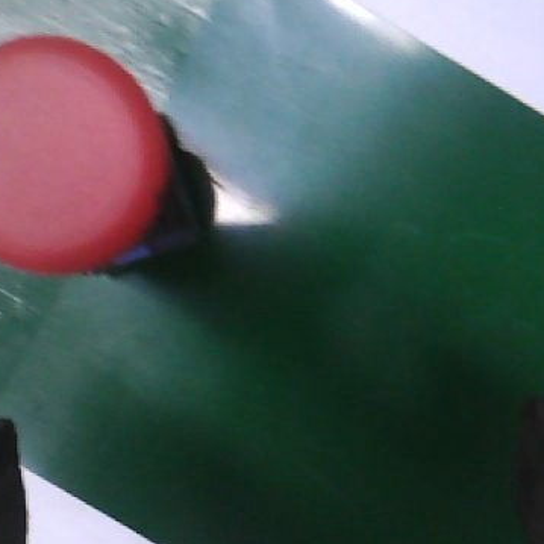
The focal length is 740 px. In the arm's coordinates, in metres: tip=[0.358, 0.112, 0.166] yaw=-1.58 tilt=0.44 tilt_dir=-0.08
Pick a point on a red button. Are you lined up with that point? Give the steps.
Red button: at (50, 153)
Where the gripper would land: (266, 411)
Error right in the image ~ -0.028 m
Error up in the image ~ 0.046 m
Image right, in the arm's axes = (cos(yaw), sin(yaw)) = (cos(-1.58), sin(-1.58)) = (-0.009, -1.000)
Image up, in the arm's axes = (-sin(yaw), cos(yaw)) = (1.000, -0.009)
Move = error right * image right + error up * image up = -0.028 * (-0.009, -1.000) + 0.046 * (1.000, -0.009) = (0.046, 0.028) m
New position = tip + move = (0.358, 0.112) + (0.046, 0.028) = (0.404, 0.140) m
Length of the move = sqrt(0.046**2 + 0.028**2) = 0.054 m
Lined up (within 0.02 m)? 0.054 >= 0.02, so no
